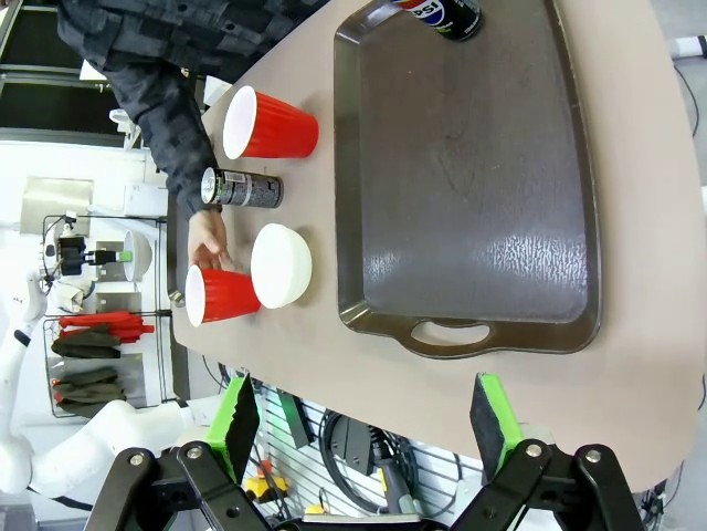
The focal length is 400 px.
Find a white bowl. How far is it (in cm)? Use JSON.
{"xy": [281, 260], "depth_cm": 52.1}
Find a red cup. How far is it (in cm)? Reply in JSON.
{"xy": [263, 127], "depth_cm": 46.0}
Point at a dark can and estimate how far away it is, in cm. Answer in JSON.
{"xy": [455, 19], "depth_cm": 30.5}
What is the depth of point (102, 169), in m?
3.49
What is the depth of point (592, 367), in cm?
26.3
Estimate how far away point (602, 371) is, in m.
0.26
